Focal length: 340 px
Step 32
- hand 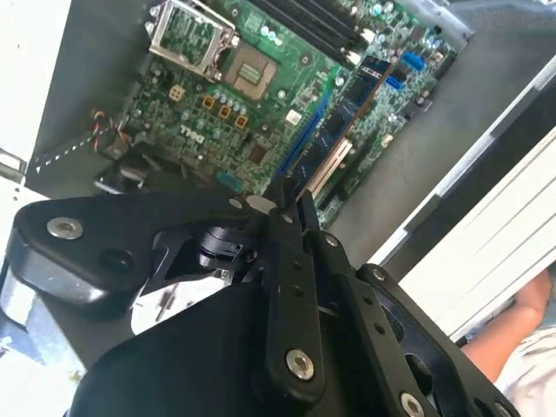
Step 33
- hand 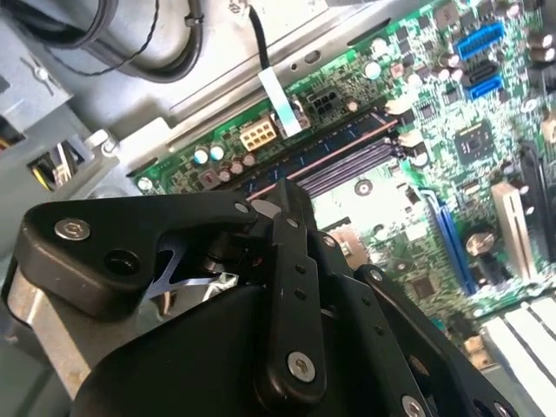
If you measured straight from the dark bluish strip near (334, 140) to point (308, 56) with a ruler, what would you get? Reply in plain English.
Somewhere around 2 in.

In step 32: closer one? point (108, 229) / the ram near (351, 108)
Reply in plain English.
Point (108, 229), by the look of it.

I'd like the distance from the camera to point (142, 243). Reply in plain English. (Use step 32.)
Somewhere near 3 in.

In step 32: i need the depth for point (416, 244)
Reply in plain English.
Somewhere near 9 in.

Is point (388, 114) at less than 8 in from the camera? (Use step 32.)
no

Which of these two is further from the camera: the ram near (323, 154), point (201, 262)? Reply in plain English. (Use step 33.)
The ram near (323, 154).

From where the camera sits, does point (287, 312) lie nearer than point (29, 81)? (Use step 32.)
yes

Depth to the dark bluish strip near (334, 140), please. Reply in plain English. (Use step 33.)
Looks like 7 in.

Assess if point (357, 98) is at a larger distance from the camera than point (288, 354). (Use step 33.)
yes

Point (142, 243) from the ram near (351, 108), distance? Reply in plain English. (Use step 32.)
About 4 in apart.

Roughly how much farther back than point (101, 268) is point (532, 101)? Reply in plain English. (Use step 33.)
It's 5 in farther away.

